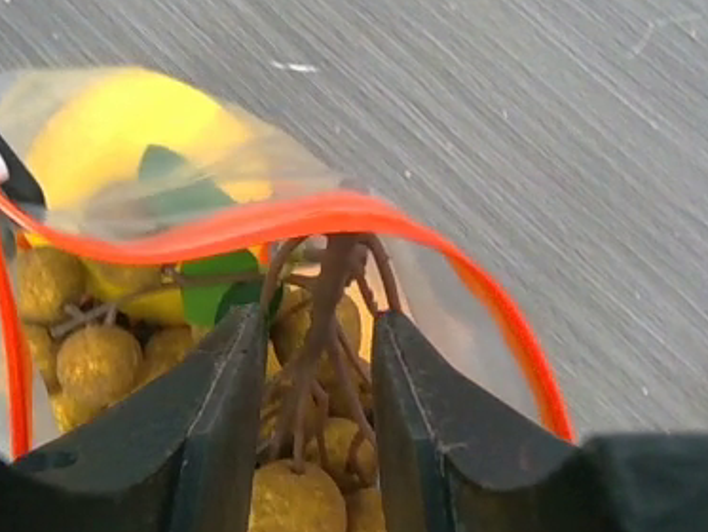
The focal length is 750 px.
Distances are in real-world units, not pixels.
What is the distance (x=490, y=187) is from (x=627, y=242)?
0.073 meters

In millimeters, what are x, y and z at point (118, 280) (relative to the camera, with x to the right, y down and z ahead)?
(-62, 4, 195)

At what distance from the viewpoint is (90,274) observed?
0.642 ft

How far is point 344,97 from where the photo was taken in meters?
0.386

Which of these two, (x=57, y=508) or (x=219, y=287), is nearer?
(x=57, y=508)

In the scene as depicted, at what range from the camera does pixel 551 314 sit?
1.189 feet

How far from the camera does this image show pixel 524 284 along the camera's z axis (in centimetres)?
36.5

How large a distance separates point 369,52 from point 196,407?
331mm

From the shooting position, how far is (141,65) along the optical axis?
0.381 meters

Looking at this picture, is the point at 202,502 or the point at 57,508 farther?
the point at 202,502

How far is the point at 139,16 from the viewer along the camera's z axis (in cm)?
39.0

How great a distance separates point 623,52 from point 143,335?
321mm

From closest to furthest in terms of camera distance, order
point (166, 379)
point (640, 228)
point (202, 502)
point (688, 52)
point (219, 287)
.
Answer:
point (202, 502) → point (166, 379) → point (219, 287) → point (640, 228) → point (688, 52)

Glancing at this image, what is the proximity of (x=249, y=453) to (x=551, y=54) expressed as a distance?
343 mm

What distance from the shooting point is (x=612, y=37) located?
16.20 inches

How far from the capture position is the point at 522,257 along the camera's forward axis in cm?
36.9

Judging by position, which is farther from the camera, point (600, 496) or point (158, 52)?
point (158, 52)

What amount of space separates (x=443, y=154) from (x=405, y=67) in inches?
2.11

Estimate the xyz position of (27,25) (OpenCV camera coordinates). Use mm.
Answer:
(-173, -127, 383)

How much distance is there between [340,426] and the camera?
0.203m

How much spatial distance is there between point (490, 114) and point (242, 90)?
0.428 feet

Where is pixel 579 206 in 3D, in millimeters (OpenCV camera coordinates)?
(114, -31, 380)

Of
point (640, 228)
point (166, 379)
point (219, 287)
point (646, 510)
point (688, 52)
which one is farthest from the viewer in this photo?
point (688, 52)
